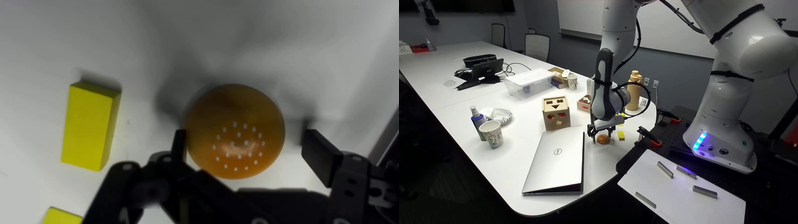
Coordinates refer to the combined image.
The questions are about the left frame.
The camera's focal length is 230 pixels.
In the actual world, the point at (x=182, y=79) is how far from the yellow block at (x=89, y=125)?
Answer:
6.7 cm
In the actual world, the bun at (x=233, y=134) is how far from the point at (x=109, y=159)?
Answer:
9.8 cm
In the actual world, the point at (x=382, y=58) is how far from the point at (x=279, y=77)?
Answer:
6.3 cm
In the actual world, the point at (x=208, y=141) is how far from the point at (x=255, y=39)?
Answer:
7.0 cm
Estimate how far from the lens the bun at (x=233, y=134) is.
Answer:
14.0 cm
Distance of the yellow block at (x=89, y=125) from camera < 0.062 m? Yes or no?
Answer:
no
